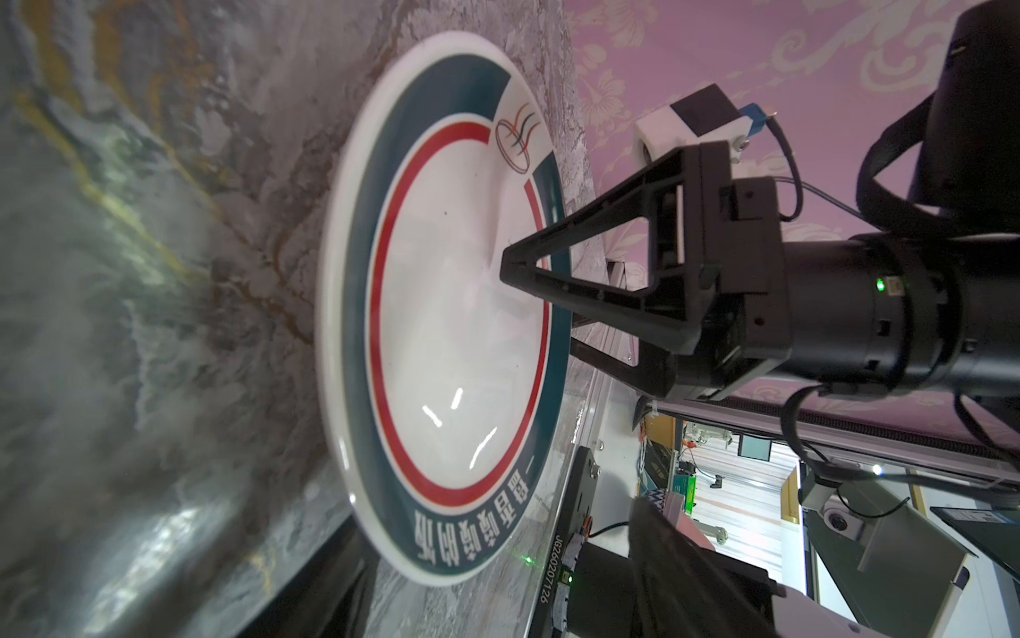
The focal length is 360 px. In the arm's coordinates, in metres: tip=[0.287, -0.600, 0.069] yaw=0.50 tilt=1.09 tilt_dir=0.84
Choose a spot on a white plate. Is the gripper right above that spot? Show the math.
White plate: pixel (444, 351)
Going straight down, the gripper lands at: (400, 478)
Gap right in the image ≈ 0.031 m
Gap up in the image ≈ 0.030 m
Image right, in the arm's axes = (cos(yaw), sin(yaw)) = (cos(0.50), sin(0.50)) = (0.878, 0.479)
Image up, in the arm's axes = (-sin(yaw), cos(yaw)) = (-0.479, 0.878)
Move = gap right · image right + gap up · image up = 0.031 · (0.878, 0.479) + 0.030 · (-0.479, 0.878) = (0.013, 0.041) m
Target = tip + move = (0.287, -0.600) + (0.013, 0.041) = (0.300, -0.559) m
Length of the move = √(0.013² + 0.041²) = 0.043 m
Lined up (within 0.02 m)? 0.043 ≥ 0.02, so no
